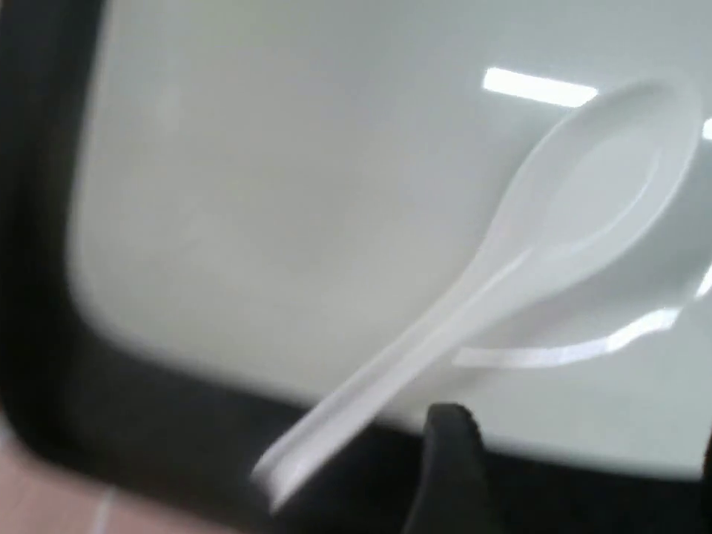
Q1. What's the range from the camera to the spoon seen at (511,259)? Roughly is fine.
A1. ~22 centimetres

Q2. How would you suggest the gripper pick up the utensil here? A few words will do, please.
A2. Grip it gently by the handle.

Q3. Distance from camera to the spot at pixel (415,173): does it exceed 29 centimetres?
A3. no

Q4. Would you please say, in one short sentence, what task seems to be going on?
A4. The gripper seems to be picking up or placing a white spoon.

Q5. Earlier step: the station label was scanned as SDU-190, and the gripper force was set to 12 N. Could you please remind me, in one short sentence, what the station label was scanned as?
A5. The station label was scanned as SDU-190.

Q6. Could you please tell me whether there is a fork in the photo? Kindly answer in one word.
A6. No

